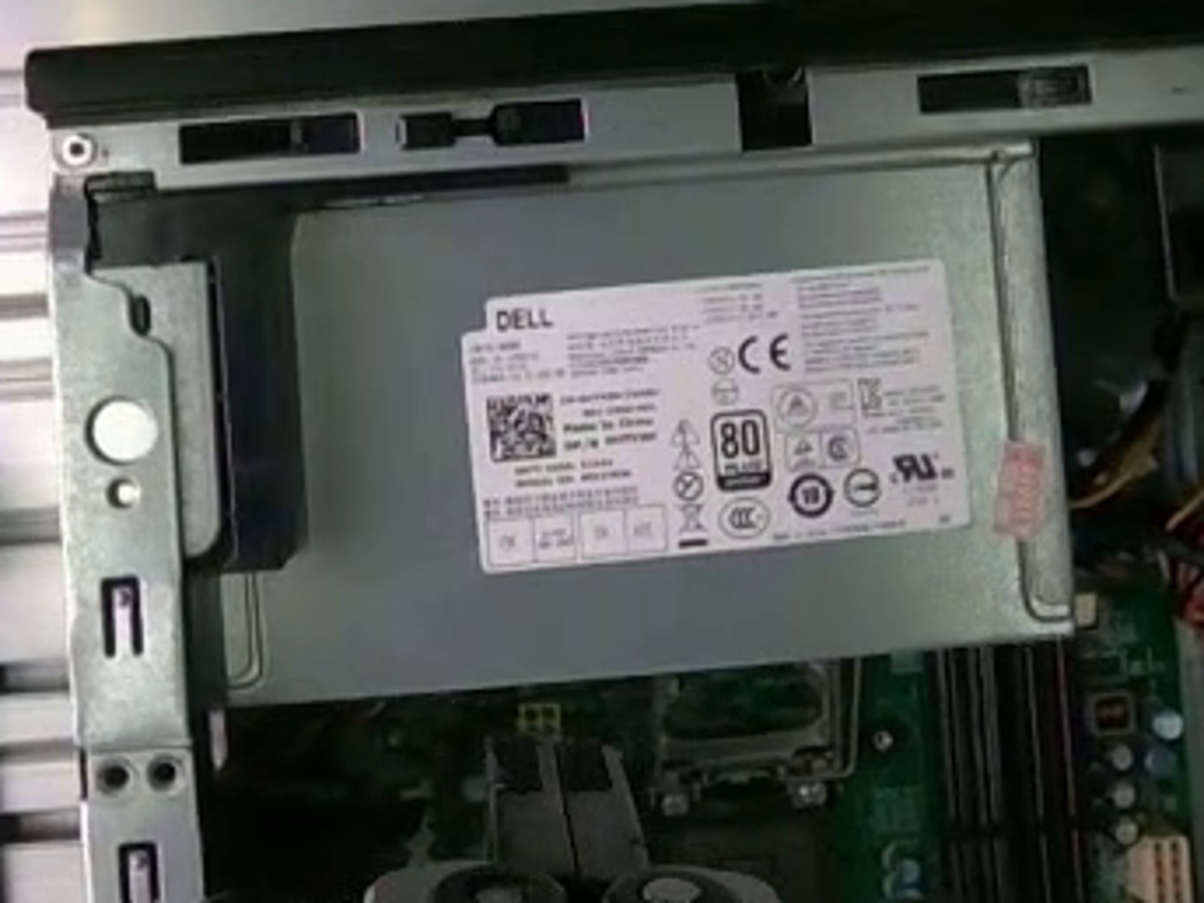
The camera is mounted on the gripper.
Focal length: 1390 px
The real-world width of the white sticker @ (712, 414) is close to 4.3 cm.
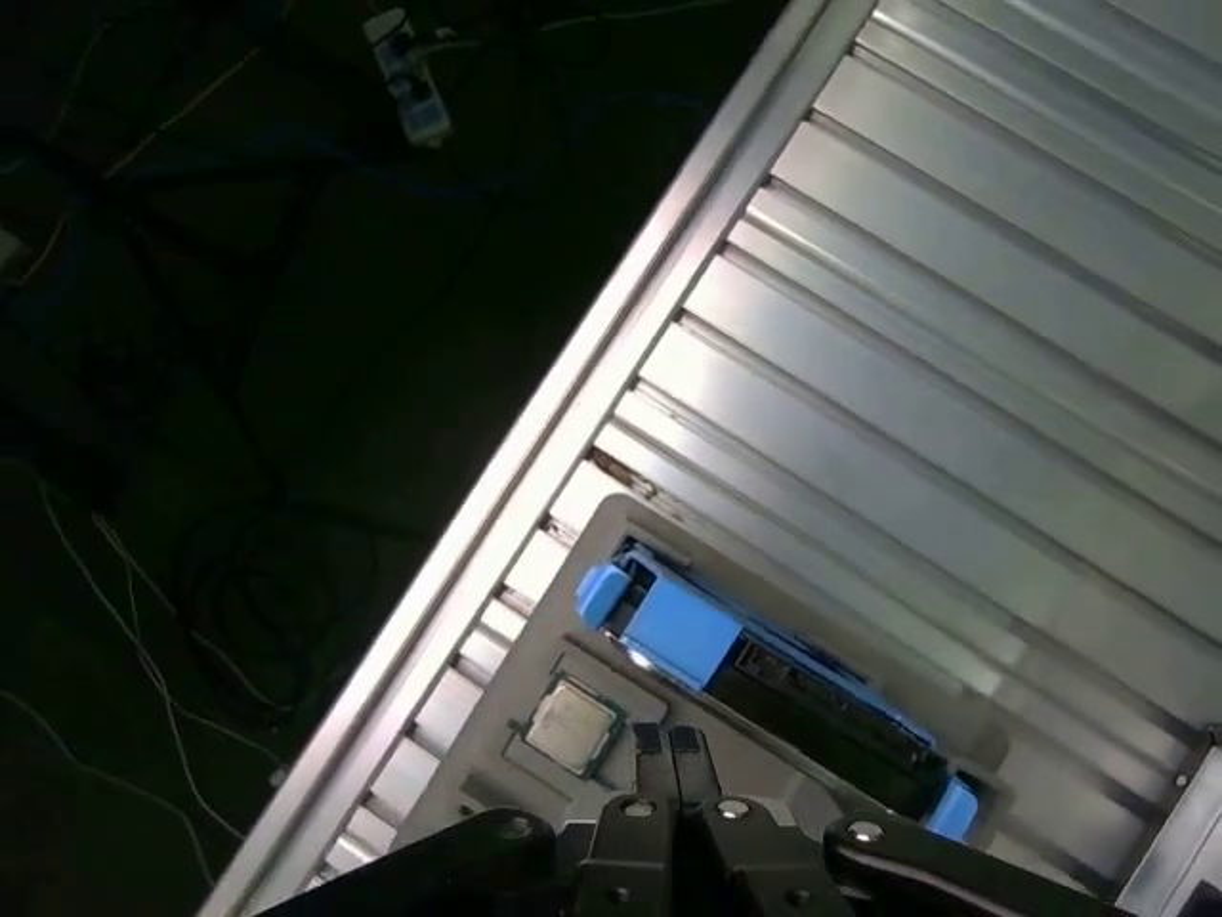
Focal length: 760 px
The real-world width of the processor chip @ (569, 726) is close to 3.5 cm.
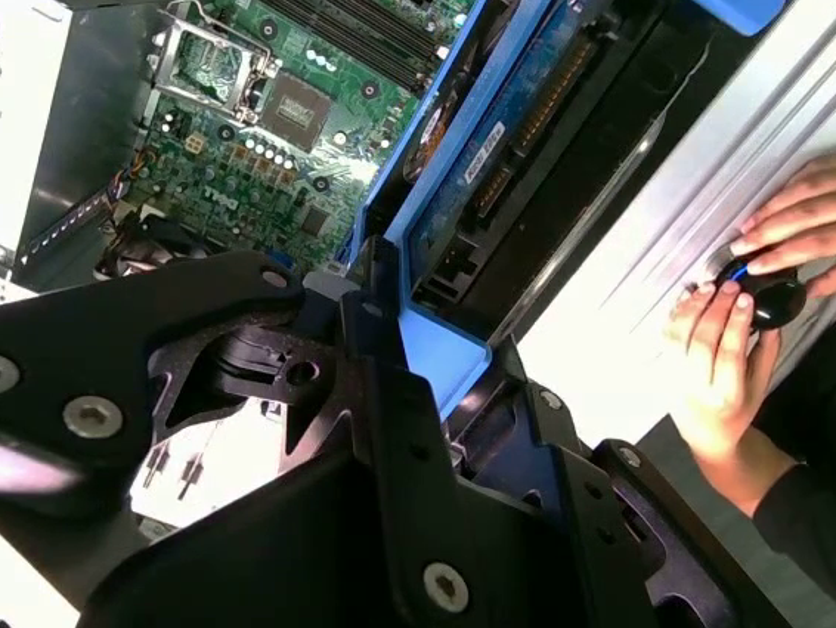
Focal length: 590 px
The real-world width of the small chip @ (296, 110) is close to 4.1 cm.
